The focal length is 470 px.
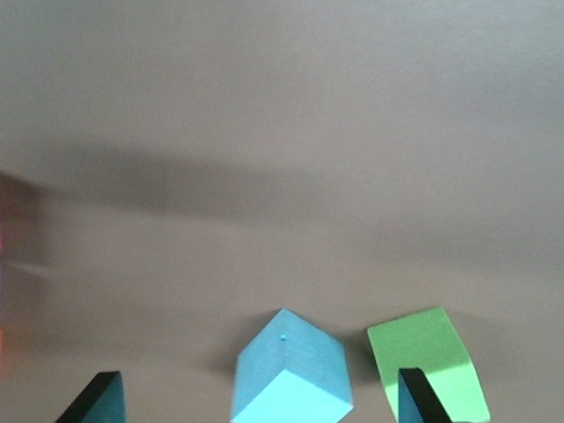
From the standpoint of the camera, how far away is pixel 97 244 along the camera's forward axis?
0.32 m

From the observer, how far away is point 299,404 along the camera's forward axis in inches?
11.87

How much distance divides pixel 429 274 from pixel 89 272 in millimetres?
239

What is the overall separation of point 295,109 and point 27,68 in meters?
0.15

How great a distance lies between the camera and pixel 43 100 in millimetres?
274

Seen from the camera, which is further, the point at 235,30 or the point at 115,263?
the point at 115,263

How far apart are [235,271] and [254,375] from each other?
0.233ft

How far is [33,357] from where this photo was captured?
0.36 m

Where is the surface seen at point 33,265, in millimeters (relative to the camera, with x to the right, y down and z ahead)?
(-172, 37, 325)

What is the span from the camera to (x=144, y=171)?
11.54 inches

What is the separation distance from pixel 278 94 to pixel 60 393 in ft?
0.97

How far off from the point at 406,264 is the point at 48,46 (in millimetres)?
263

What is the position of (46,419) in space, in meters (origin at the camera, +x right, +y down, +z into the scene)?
(-0.195, 0.173, 0.390)

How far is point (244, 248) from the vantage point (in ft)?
1.05

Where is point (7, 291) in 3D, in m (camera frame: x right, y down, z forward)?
(-0.194, 0.056, 0.334)

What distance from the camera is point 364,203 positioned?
30.6cm

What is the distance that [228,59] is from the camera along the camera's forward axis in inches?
10.42

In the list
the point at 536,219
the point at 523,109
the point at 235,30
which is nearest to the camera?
the point at 235,30

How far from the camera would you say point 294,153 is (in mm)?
290

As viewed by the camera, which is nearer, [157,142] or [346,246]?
[157,142]

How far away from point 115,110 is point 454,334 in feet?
0.87

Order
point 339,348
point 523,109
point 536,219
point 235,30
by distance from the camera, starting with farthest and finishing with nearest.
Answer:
point 339,348
point 536,219
point 523,109
point 235,30
